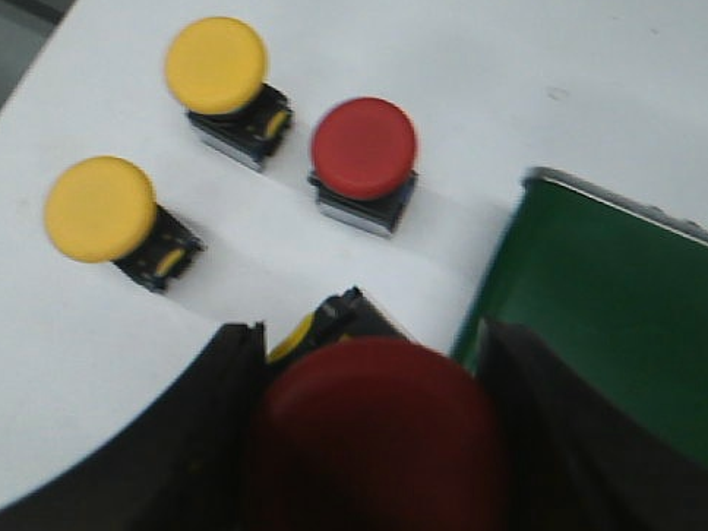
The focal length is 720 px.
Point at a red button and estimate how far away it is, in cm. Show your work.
Pixel: (364, 138)
Edge pixels: (312, 149), (416, 149)
Size in the image = 416 - 312 = 104 px
Actual size ≈ 3.7 cm
Depth = focal length · actual size / size in the image = 720 · 3.7 / 104 = 25.6 cm
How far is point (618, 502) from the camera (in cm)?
7.2
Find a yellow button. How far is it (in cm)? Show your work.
Pixel: (101, 202)
Edge pixels: (46, 209), (155, 209)
Size in the image = 155 - 46 = 109 px
Actual size ≈ 3.7 cm
Depth = focal length · actual size / size in the image = 720 · 3.7 / 109 = 24.4 cm
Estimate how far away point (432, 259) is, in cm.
31.7
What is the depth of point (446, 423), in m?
0.101
